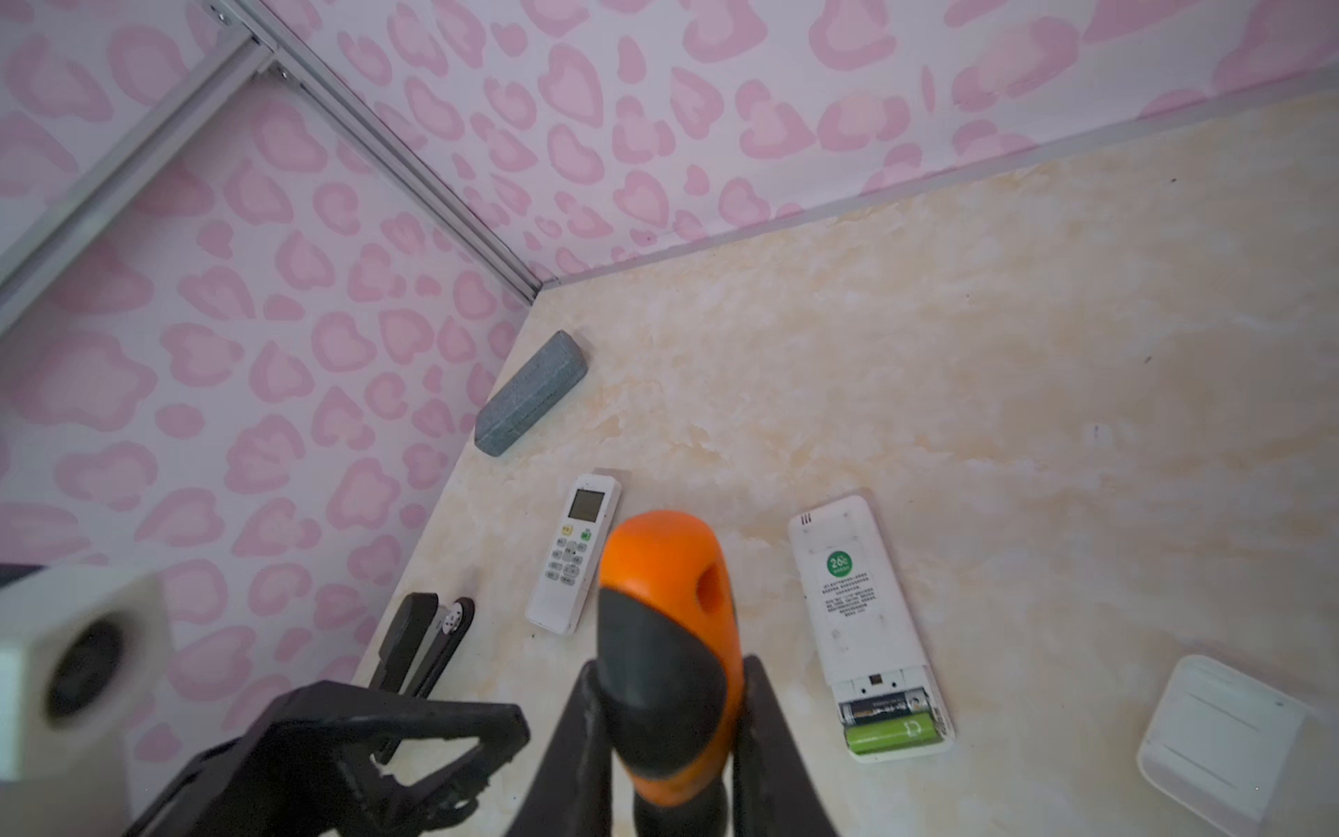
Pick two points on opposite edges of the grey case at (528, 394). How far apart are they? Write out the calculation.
Real size ≈ 16.6 cm
Opposite edges: (477, 446), (577, 346)
Size in the image = √((577 − 477)² + (446 − 346)²) = 141 px
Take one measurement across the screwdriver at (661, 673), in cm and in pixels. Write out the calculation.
Real size ≈ 2.4 cm
Opposite edges: (597, 673), (743, 673)
Size in the image = 743 − 597 = 146 px
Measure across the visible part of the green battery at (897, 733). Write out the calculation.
Real size ≈ 4.3 cm
Opposite edges: (847, 743), (934, 726)
Size in the image = √((934 − 847)² + (743 − 726)²) = 89 px
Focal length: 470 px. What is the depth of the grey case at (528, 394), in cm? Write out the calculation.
Depth = focal length × real size ÷ size in the image = 470 × 16.6 ÷ 141 = 55.3 cm
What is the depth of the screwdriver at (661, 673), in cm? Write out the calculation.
Depth = focal length × real size ÷ size in the image = 470 × 2.4 ÷ 146 = 7.7 cm
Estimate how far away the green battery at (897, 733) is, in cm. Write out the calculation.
Depth = focal length × real size ÷ size in the image = 470 × 4.3 ÷ 89 = 22.7 cm
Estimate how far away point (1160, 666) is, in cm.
20.6
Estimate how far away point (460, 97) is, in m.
0.531
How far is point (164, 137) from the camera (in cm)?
45.2
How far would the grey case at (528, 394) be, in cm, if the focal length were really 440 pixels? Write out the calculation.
Depth = focal length × real size ÷ size in the image = 440 × 16.6 ÷ 141 = 51.8 cm
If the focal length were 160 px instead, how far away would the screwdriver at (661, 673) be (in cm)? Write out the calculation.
Depth = focal length × real size ÷ size in the image = 160 × 2.4 ÷ 146 = 2.6 cm
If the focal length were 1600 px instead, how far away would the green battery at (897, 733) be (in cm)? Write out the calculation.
Depth = focal length × real size ÷ size in the image = 1600 × 4.3 ÷ 89 = 77.3 cm
